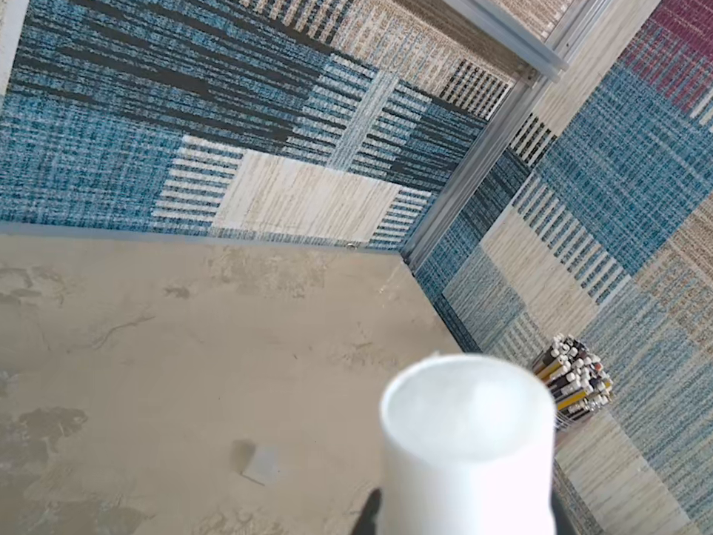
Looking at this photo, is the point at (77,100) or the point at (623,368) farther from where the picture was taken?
point at (623,368)
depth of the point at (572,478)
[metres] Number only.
0.667
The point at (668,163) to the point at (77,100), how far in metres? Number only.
0.642
